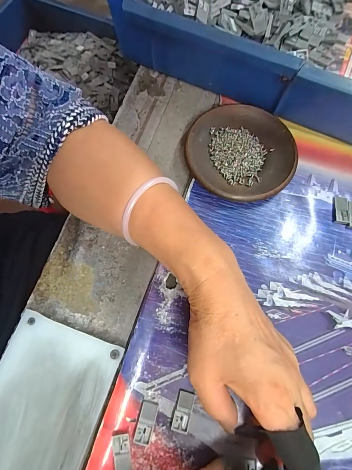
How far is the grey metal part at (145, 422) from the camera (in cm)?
21.6
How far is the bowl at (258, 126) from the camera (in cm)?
28.6
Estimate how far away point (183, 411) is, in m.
0.218
